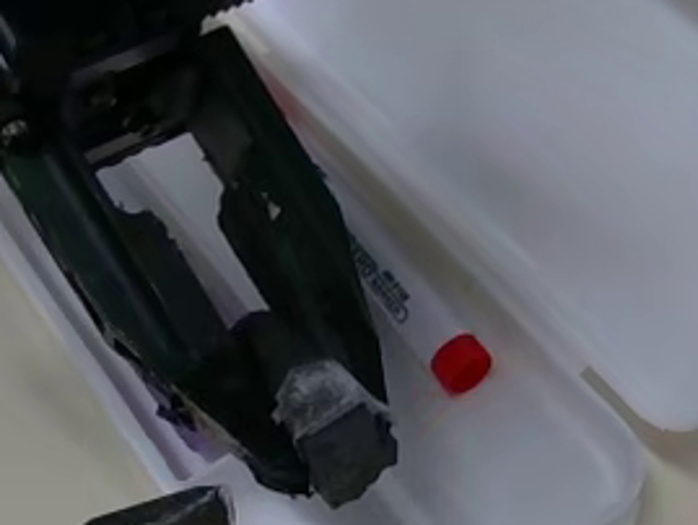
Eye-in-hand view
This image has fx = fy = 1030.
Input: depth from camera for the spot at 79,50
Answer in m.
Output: Looks like 0.182 m.
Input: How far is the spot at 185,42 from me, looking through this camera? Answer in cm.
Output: It's about 19.6 cm away.
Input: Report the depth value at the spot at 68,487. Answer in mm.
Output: About 240 mm from the camera.
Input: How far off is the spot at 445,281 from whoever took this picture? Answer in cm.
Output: I'd say 26.3 cm.
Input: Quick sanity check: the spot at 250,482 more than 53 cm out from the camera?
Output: No.
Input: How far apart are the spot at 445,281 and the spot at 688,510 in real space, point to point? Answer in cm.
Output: My estimate is 8.4 cm.
